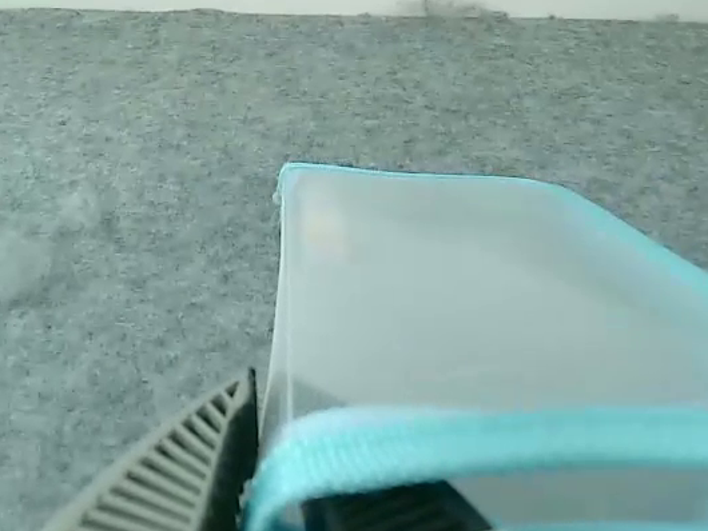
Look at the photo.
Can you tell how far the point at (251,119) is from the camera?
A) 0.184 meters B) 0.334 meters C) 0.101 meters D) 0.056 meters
B

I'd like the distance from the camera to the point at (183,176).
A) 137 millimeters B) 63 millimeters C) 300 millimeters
C

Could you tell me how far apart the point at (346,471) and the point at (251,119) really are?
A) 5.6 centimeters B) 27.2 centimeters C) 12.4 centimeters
B

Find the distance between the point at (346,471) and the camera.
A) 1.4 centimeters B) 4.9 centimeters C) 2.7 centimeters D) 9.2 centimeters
D

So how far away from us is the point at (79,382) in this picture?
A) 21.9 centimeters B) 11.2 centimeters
A

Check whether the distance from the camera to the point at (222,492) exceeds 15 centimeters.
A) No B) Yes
A

